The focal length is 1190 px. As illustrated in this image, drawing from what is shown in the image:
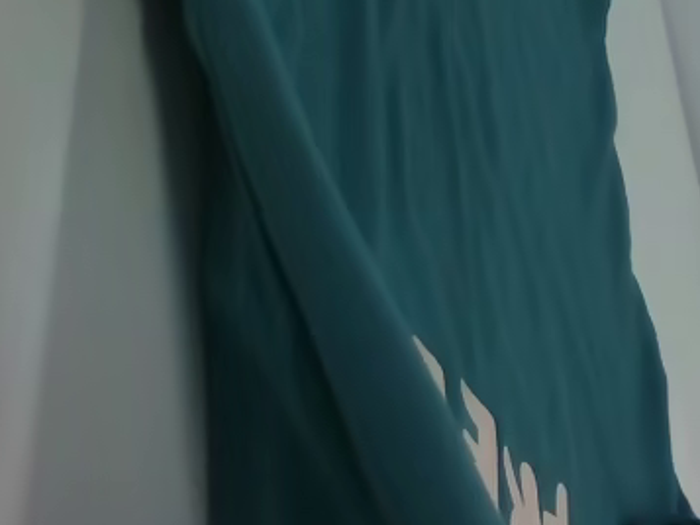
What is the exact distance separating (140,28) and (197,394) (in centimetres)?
9.4

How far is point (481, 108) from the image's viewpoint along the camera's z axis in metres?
0.534

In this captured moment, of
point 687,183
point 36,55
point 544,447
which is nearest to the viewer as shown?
point 36,55

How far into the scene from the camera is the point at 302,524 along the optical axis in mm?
276

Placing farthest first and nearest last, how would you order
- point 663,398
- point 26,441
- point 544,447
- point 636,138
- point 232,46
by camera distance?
point 636,138 > point 663,398 > point 544,447 > point 232,46 > point 26,441

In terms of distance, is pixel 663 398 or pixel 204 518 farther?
pixel 663 398

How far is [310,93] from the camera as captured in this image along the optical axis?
0.373 meters

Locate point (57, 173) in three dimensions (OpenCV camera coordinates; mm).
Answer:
(-63, -19, 253)

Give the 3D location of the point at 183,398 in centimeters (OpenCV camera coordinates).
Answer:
(-3.8, 3.1, 27.4)

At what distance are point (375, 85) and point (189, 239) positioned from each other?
148 mm

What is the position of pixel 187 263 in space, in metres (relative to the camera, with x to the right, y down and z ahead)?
(-0.040, 0.000, 0.289)

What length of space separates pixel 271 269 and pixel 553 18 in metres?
0.475

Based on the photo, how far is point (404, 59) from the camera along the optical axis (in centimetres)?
46.2

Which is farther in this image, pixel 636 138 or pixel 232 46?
pixel 636 138

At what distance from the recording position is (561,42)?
2.367 feet

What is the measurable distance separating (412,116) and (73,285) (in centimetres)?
22.6

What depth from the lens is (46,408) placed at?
232 mm

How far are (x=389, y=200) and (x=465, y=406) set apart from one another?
0.078m

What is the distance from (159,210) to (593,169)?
0.451 m

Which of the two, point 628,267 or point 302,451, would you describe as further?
point 628,267

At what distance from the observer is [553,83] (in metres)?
0.675

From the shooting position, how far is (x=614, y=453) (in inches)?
22.55

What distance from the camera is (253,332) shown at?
0.285m
